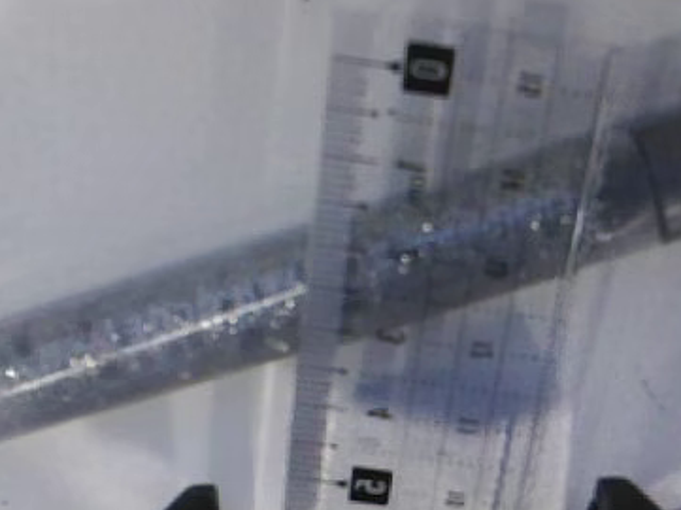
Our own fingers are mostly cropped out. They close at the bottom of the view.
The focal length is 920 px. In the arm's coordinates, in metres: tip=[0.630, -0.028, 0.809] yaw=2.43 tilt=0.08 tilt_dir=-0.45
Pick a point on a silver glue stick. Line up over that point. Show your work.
Silver glue stick: pixel (423, 257)
Where the gripper would land: (398, 508)
Offset right in the image: about 0.003 m
Offset up in the image: about 0.035 m
Image right, in the arm's axes = (cos(yaw), sin(yaw)) = (cos(2.43), sin(2.43)) = (-0.757, 0.653)
Image up, in the arm's axes = (-sin(yaw), cos(yaw)) = (-0.653, -0.757)
Move = offset right * image right + offset up * image up = 0.003 * (-0.757, 0.653) + 0.035 * (-0.653, -0.757) = (-0.025, -0.025) m
Target = tip + move = (0.630, -0.028) + (-0.025, -0.025) = (0.605, -0.053) m
Length of the move = sqrt((-0.025)^2 + (-0.025)^2) = 0.035 m
Lined up to begin with (within 0.02 m)? 0.035 >= 0.02, so no
